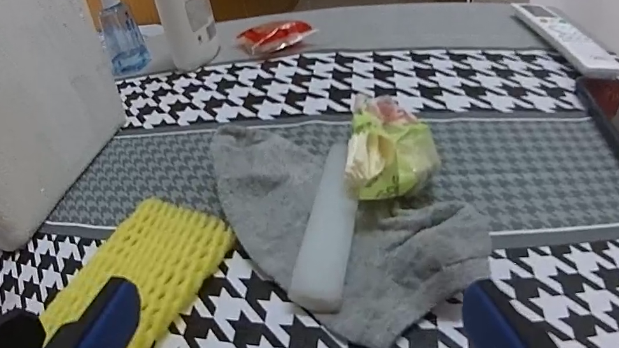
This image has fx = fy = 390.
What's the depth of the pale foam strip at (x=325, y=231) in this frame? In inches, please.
About 7.0 in.
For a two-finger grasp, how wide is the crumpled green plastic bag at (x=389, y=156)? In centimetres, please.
About 4.5 cm.
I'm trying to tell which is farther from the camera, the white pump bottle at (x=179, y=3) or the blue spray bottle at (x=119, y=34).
The blue spray bottle.
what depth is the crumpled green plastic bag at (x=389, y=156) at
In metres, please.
About 0.185 m.
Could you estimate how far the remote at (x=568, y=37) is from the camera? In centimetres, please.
About 30.2 cm.
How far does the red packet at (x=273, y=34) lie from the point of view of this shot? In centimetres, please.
About 37.8 cm.
